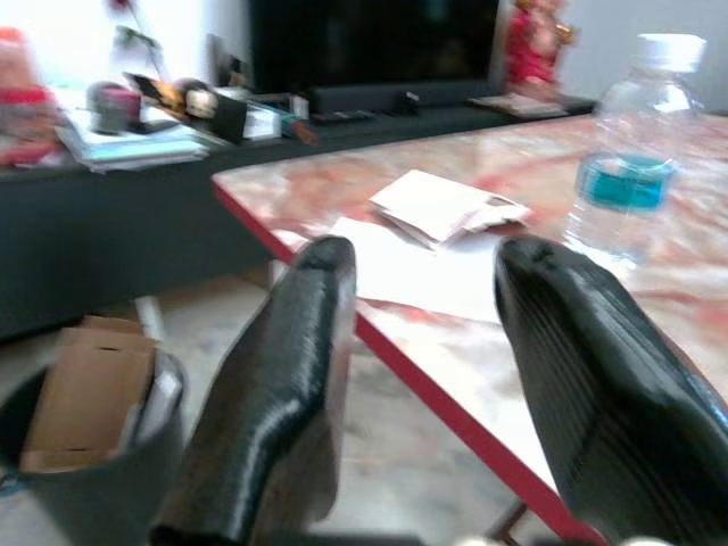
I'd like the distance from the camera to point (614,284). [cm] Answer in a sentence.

Looking through the camera, point (614,284) is about 7.1 centimeters away.

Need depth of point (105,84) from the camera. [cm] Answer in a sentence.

The z-distance from the camera to point (105,84) is 121.0 centimeters.

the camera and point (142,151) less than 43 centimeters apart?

no

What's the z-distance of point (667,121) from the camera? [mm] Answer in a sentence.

From the lens, point (667,121) is about 265 millimeters away.

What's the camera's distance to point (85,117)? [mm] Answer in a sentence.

The z-distance from the camera to point (85,117) is 1018 millimeters.

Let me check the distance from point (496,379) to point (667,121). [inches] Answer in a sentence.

Taking depth into account, point (496,379) and point (667,121) are 7.3 inches apart.

